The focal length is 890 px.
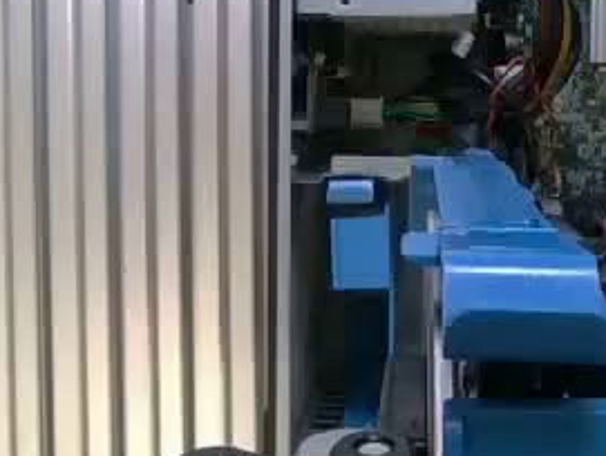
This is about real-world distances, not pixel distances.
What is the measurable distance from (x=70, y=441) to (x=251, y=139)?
0.190 m

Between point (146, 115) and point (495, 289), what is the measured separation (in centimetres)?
40.6

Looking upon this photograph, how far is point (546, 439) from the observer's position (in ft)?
0.309

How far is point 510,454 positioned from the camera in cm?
9.5

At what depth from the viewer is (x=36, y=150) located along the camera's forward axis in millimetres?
492

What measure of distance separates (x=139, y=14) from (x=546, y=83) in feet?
0.737

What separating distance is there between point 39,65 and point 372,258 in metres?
0.253

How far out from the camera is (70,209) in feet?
1.623

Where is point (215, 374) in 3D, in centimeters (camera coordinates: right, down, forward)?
(-4.5, 7.8, 49.8)

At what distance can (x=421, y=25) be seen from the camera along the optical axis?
1.102 feet

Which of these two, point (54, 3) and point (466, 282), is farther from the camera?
point (54, 3)

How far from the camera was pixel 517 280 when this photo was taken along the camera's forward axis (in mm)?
99

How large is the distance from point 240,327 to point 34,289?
0.112 metres

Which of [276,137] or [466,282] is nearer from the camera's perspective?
[466,282]

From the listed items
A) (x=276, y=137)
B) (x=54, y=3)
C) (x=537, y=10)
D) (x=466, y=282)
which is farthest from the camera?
(x=54, y=3)

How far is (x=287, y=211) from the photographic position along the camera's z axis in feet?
1.023

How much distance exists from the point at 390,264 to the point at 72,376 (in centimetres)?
24.9

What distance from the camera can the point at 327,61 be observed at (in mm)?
340

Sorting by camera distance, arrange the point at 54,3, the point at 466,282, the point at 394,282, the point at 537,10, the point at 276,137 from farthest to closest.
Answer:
the point at 54,3
the point at 537,10
the point at 394,282
the point at 276,137
the point at 466,282

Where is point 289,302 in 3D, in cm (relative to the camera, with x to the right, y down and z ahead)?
(-0.4, 2.6, 32.1)

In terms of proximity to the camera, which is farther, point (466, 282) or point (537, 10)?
point (537, 10)

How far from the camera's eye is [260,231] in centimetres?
48.8

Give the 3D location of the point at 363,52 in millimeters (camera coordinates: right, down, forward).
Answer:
(30, -88, 440)
